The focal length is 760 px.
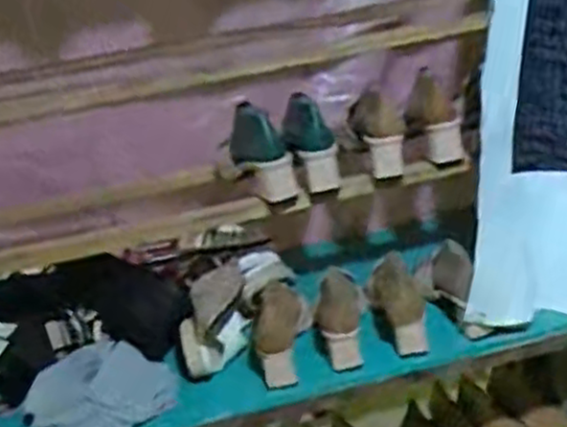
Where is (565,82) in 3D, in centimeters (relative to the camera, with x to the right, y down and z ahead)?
(41.4, -19.2, 111.0)

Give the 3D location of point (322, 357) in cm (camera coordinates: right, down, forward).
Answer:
(6.0, 22.2, 116.7)

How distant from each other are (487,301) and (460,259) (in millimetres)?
80

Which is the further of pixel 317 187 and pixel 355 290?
pixel 355 290

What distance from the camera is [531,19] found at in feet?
3.566

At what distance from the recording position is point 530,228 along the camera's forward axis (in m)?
1.182

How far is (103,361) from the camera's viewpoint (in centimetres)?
112.8

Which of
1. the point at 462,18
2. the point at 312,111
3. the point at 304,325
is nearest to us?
the point at 312,111

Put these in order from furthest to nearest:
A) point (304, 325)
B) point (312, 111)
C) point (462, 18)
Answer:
1. point (462, 18)
2. point (304, 325)
3. point (312, 111)

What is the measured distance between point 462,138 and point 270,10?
18.26 inches

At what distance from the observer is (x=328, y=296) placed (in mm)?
1253

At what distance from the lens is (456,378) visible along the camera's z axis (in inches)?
63.10

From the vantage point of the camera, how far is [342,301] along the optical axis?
49.69 inches

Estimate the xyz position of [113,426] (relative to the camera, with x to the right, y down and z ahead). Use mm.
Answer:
(-244, 306, 1094)

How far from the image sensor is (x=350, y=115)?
1.228 m

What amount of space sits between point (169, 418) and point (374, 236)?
0.613m

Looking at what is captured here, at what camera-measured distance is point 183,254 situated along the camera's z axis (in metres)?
1.293

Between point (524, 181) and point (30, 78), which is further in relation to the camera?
point (30, 78)

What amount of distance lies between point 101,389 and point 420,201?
752 mm

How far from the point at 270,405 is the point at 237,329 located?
0.130 metres

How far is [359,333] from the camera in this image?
1143 millimetres

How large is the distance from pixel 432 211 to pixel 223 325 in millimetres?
566

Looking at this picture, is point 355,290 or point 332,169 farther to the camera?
point 355,290
